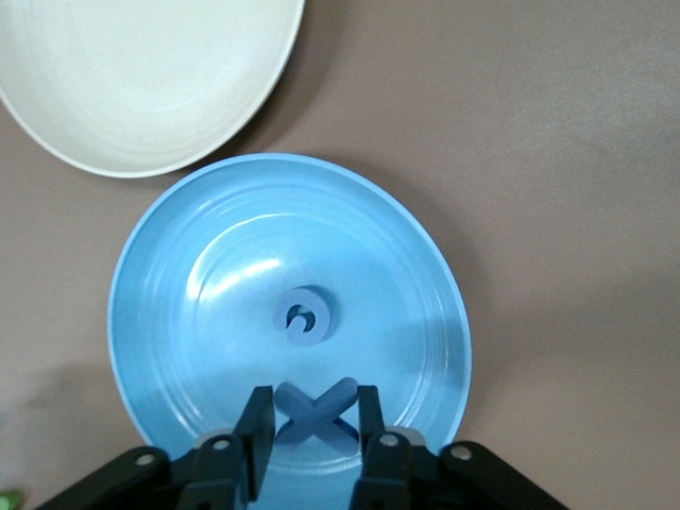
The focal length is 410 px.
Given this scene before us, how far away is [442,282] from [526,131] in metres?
0.08

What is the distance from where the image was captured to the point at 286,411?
0.471 ft

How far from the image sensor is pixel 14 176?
274mm

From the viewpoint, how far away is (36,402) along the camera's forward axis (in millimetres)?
291

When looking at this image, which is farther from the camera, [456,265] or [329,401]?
[456,265]

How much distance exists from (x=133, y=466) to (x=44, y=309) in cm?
23.4

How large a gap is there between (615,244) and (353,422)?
15.4 centimetres

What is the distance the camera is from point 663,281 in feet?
0.62

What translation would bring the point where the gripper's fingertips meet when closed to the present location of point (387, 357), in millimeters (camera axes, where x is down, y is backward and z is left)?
(-7, -50, -34)

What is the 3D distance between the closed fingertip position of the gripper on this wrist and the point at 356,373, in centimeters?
5.8

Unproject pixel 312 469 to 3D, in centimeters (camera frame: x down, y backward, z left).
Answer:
(11.8, -22.7, 1.6)

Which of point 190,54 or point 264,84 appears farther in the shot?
point 190,54

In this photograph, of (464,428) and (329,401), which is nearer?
(329,401)

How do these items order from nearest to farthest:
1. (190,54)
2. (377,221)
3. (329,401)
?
(329,401) → (377,221) → (190,54)

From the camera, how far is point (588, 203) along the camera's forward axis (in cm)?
19.4

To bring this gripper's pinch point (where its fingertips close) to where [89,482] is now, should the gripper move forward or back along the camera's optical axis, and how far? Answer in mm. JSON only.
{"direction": "back", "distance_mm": 65}

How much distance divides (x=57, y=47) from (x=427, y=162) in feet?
0.76

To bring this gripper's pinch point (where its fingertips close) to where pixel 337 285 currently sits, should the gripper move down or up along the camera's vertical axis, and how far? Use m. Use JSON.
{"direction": "up", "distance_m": 0.045}

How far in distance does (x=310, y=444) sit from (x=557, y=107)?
215 mm

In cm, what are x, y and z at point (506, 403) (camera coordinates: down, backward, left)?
(7.6, -21.3, -8.5)

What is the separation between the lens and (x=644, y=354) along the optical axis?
195 millimetres

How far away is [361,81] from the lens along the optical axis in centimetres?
21.2

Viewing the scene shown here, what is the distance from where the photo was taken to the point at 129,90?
0.24 metres

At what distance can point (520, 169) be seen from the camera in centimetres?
19.9

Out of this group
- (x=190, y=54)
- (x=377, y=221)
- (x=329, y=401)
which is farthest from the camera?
(x=190, y=54)

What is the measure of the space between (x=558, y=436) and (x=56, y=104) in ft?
1.10

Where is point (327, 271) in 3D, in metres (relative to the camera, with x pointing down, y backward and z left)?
(0.008, -0.218, 0.008)
